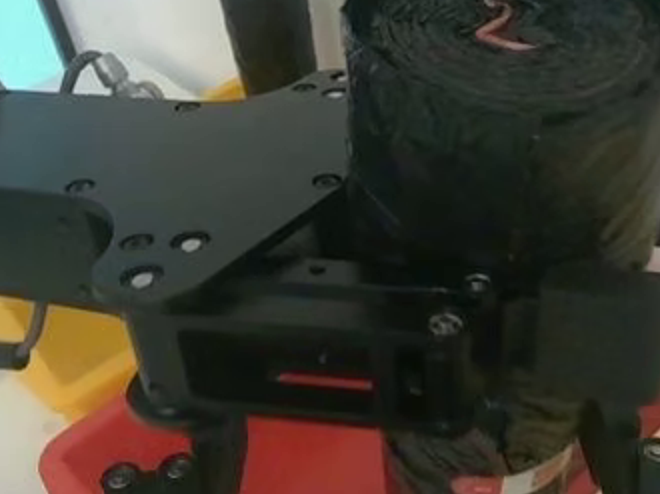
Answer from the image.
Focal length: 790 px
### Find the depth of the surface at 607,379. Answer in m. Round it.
0.11 m

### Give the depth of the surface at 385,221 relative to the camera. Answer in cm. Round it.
11 cm

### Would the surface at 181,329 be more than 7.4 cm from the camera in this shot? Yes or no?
Yes

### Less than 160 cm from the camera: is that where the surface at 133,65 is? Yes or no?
Yes

